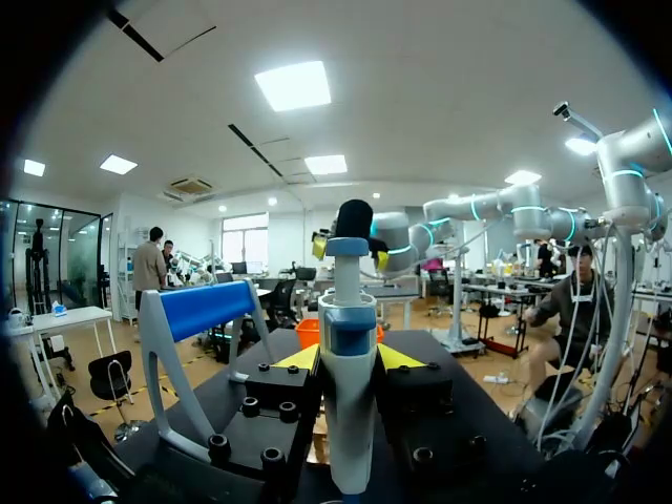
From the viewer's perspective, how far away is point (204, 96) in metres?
1.297

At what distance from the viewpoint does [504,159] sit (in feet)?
8.628

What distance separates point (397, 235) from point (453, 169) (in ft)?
12.092

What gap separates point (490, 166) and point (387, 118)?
220.9cm

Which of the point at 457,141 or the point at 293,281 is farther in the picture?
the point at 457,141

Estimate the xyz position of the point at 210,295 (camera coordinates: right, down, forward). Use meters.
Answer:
(-0.232, 0.056, 0.328)

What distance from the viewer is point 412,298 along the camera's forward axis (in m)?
2.099

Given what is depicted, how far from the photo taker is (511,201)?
56.0 cm

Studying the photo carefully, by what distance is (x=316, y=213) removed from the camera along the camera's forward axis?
18.449 feet

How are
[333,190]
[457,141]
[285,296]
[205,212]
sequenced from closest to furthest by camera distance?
[285,296], [457,141], [333,190], [205,212]

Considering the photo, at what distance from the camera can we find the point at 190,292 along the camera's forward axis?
27.9cm

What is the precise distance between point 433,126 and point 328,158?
1.563 meters

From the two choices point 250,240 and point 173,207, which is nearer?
point 173,207

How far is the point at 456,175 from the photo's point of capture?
3616 millimetres

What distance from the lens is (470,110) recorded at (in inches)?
67.37

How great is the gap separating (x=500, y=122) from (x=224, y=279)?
12.073ft

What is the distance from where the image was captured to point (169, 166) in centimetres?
235.5

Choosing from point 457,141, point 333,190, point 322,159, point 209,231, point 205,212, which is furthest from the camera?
point 209,231

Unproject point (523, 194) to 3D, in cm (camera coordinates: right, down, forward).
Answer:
(55.9, -21.5, 51.7)

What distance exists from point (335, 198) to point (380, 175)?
141.3cm

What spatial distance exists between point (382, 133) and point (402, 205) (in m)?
3.271

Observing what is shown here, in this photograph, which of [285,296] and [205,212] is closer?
[285,296]

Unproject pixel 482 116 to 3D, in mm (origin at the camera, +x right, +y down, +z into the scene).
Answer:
(1523, -1647, 1746)
